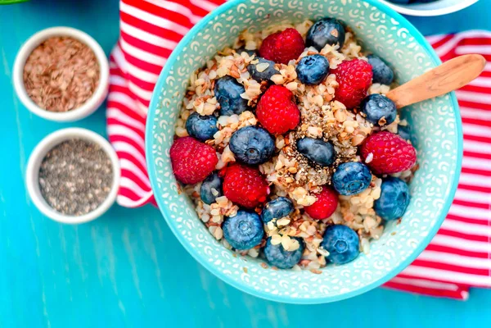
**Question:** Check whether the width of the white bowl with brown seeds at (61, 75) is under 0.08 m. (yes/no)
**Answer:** yes

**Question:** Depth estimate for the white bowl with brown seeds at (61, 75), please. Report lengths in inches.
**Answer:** approximately 13.8 in

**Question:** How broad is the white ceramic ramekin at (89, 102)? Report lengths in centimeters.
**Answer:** approximately 4.5 cm

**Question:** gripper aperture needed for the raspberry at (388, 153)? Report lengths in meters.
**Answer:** approximately 0.017 m

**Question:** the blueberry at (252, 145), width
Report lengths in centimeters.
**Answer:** approximately 1.8 cm

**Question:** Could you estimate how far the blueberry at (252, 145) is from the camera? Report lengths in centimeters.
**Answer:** approximately 28.7 cm

